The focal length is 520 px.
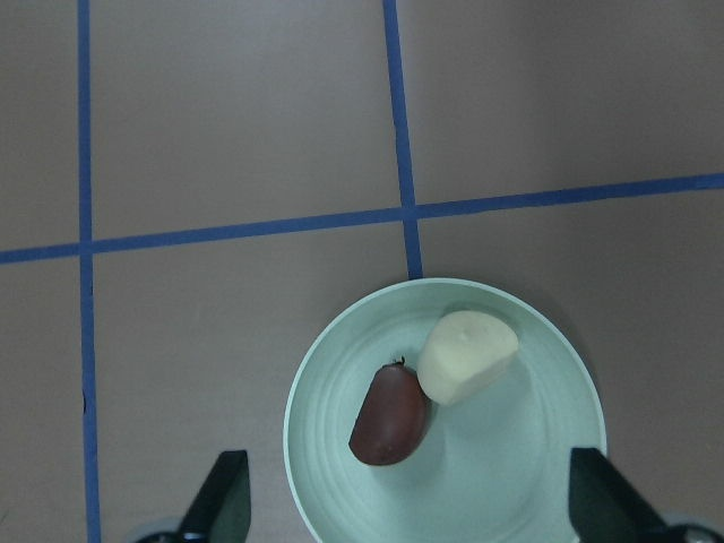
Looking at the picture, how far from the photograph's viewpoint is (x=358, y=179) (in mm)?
375

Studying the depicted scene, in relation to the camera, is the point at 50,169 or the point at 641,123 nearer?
the point at 641,123

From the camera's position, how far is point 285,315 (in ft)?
1.214

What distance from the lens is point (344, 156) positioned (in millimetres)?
377

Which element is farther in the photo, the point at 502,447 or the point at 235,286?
the point at 235,286

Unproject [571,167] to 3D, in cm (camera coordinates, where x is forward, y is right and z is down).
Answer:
(36.3, 14.2, -7.1)

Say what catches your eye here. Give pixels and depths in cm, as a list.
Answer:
- cream-white bun (468, 358): 30.4 cm
- reddish-brown bun (388, 413): 31.3 cm

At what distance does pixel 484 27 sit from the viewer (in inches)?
14.93

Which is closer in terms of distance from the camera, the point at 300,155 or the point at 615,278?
the point at 615,278

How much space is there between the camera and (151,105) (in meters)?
0.397

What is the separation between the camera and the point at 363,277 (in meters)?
0.367

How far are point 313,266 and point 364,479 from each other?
0.148 metres

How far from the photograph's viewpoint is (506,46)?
0.376 m

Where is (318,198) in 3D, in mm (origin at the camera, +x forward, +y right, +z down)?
(376, -35, -52)

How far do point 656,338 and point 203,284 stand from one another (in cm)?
31.3

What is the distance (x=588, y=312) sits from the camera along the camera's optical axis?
0.351 m

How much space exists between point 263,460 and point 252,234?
0.520 feet

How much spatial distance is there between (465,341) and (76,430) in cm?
28.5
